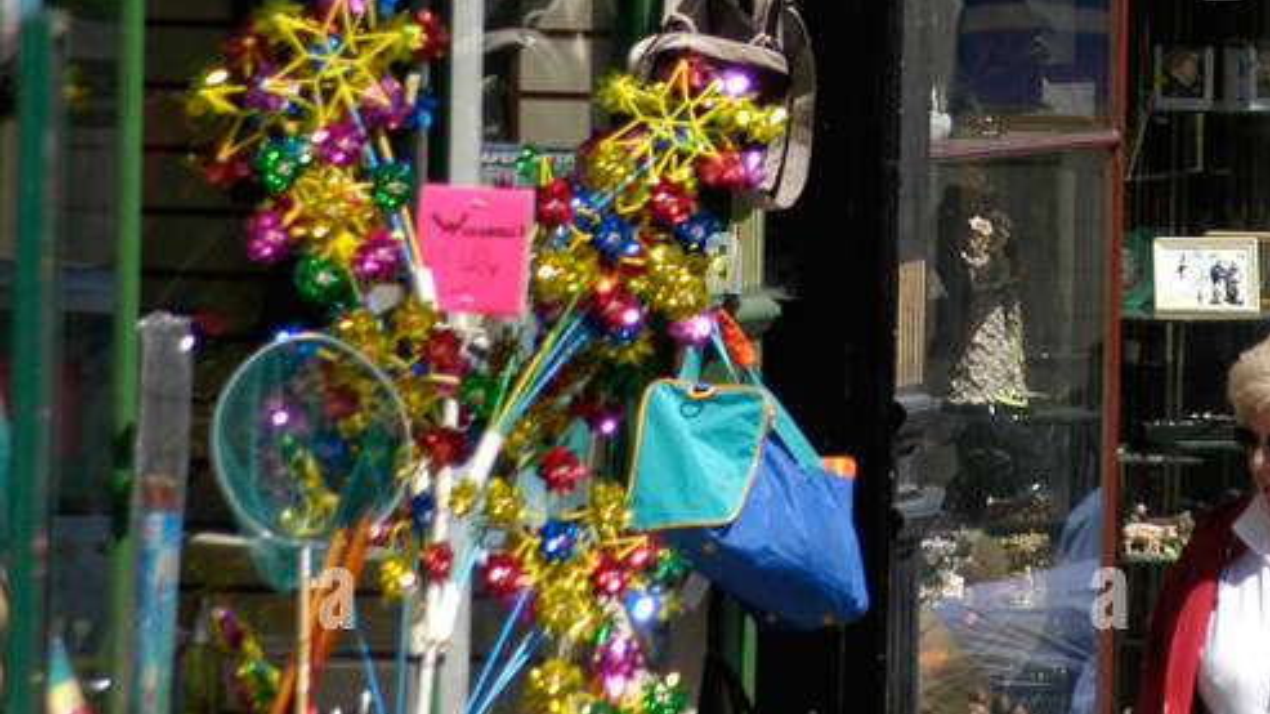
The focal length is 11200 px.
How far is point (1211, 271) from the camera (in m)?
26.12
